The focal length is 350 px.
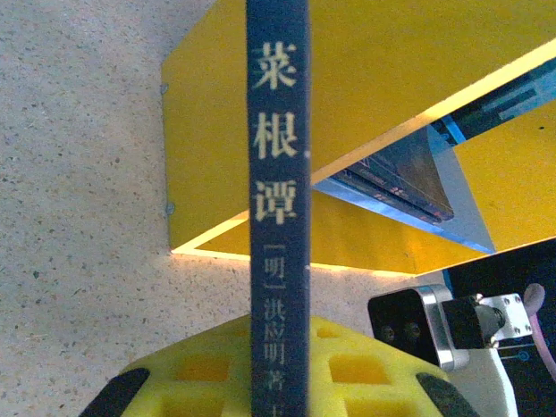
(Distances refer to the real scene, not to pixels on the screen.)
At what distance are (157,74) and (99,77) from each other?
0.065 meters

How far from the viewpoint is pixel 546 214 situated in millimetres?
517

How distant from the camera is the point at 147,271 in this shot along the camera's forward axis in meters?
0.256

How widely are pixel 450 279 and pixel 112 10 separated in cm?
83.9

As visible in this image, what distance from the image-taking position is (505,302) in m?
0.172

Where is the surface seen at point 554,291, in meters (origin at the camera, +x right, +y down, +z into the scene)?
(0.541, 0.163, 0.677)

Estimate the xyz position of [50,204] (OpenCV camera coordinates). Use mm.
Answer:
(-147, -2, 223)

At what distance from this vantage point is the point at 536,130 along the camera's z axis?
545 millimetres

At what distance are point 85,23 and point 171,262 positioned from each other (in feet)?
0.729

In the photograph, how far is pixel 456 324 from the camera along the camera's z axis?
164mm

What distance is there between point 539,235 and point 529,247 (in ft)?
0.889

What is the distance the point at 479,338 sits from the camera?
159 mm

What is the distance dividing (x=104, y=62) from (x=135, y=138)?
7.5 centimetres

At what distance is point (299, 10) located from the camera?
0.046 meters

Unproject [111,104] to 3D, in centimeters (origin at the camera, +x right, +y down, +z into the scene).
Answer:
(-13.9, -8.7, 28.8)

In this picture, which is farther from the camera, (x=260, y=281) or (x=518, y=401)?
(x=518, y=401)

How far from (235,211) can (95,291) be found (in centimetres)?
10.4

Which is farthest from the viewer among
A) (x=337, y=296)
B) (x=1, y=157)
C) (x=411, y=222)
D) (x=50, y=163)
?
(x=337, y=296)

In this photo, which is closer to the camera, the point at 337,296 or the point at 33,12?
the point at 33,12

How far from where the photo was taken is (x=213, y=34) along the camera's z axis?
0.292m

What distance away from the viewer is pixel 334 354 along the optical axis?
6.9 cm

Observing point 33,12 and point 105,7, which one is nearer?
point 33,12

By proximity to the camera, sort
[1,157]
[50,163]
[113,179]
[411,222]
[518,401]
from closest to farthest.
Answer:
[1,157] < [50,163] < [113,179] < [411,222] < [518,401]
